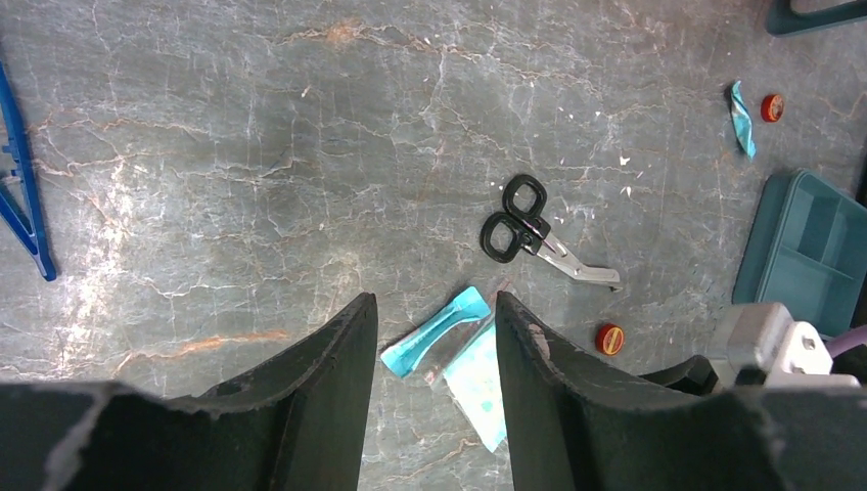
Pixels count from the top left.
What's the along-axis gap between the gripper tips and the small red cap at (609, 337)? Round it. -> 9 cm
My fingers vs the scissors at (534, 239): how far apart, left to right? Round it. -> right by 7 cm
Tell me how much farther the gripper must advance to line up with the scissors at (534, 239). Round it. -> 12 cm
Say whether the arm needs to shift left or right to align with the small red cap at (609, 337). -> right
